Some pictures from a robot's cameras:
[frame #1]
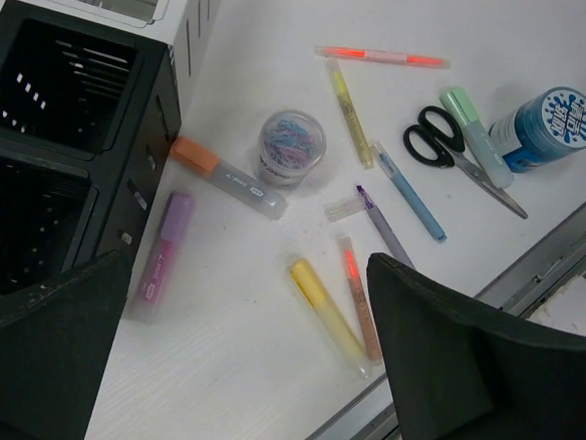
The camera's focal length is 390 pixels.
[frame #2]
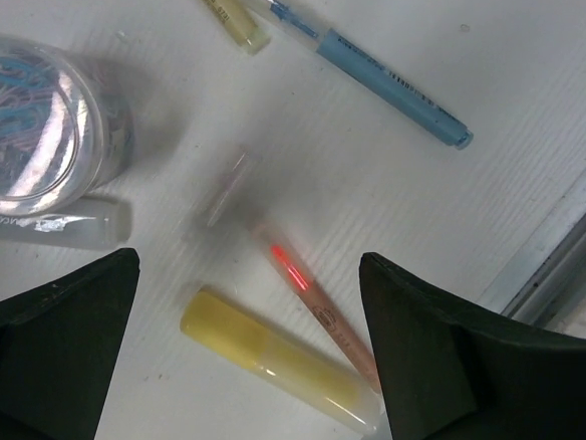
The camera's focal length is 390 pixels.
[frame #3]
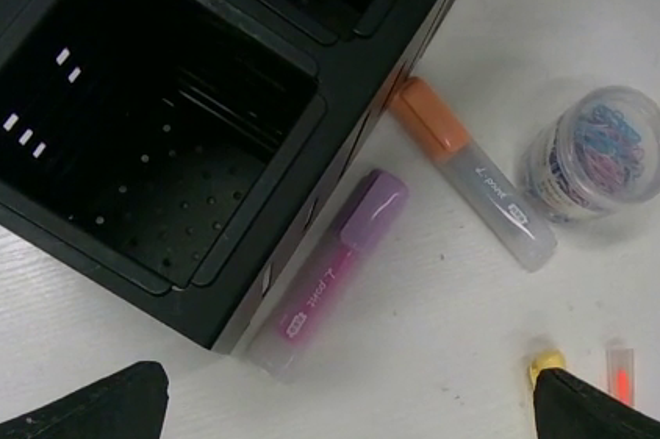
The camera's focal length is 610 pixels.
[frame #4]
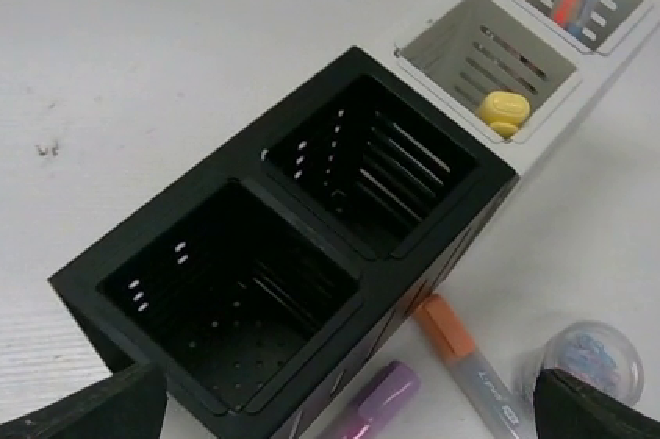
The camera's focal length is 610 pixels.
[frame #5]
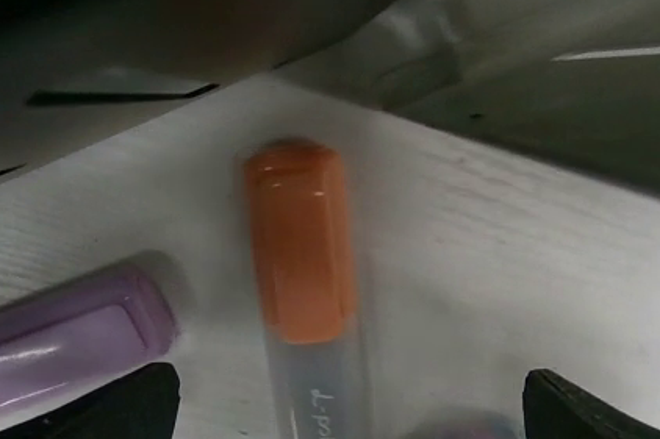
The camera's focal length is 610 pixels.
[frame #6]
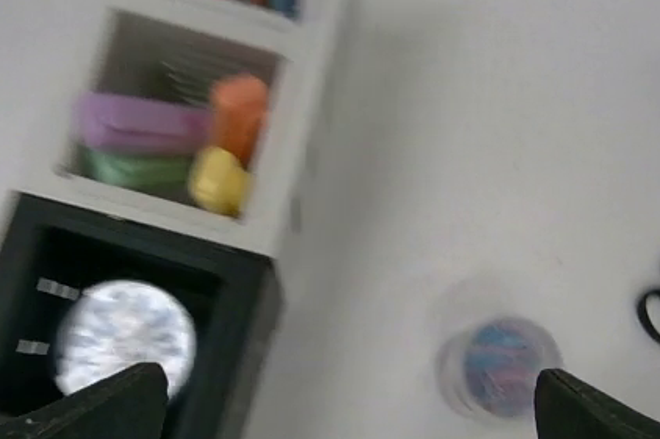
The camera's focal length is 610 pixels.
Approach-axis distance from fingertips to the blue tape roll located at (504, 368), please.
approximately 4.3 inches
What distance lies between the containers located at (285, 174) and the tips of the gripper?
approximately 5.2 inches
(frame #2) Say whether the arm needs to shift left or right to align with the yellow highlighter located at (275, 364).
right
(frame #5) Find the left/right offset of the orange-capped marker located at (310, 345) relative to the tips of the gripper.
0.4 inches to the left
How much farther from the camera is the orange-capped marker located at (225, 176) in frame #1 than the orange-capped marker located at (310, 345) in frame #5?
8.3 inches
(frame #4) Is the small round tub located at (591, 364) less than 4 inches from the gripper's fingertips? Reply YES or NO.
NO
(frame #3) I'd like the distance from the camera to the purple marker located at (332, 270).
approximately 11.7 inches
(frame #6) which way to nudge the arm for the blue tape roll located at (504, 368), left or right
right
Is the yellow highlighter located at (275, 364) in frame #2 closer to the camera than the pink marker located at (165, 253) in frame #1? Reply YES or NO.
YES
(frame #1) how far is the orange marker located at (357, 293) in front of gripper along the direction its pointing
approximately 3.6 inches
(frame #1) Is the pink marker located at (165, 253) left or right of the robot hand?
left
